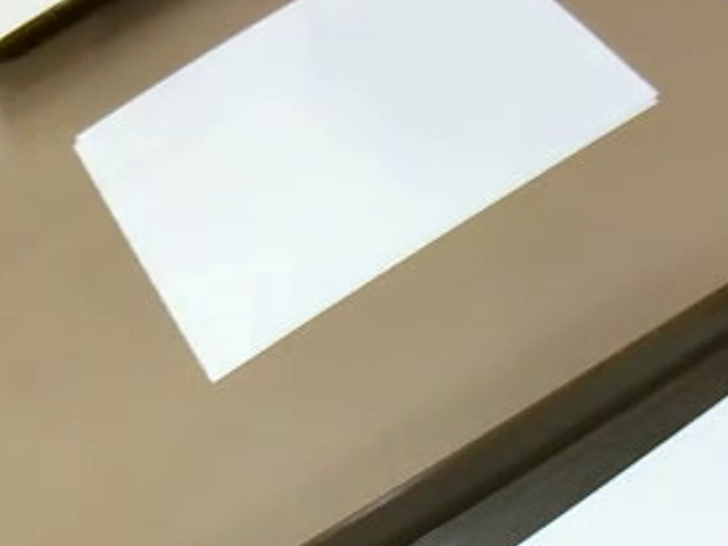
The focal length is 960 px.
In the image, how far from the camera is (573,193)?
20.06 inches

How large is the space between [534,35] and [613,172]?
0.372 feet

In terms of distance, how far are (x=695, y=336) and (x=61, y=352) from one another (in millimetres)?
343

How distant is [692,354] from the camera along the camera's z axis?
440mm

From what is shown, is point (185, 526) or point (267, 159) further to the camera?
point (267, 159)

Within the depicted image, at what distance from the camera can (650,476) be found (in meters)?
0.419

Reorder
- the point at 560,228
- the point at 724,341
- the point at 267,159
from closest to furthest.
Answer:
the point at 724,341
the point at 560,228
the point at 267,159

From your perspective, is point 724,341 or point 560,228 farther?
point 560,228

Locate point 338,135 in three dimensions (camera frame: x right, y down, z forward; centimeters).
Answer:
(-1.5, -8.1, 56.0)

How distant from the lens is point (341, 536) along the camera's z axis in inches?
16.37

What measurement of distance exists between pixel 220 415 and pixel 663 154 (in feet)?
0.919

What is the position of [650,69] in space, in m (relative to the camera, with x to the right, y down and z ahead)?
(0.168, -0.124, 0.543)

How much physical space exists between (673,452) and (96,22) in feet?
1.606

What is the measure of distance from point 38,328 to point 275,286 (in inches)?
5.76

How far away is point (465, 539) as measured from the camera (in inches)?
16.60

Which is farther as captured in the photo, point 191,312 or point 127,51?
point 127,51

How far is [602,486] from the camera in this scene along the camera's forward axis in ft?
1.384

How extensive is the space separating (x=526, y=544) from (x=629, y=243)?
17.0cm

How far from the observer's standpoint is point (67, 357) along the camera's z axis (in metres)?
0.524

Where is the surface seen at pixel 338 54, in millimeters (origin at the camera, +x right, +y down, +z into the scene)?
(-16, -139, 592)

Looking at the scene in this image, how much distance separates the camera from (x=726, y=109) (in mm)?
520

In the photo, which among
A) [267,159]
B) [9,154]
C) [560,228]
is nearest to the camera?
[560,228]

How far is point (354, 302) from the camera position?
19.80 inches
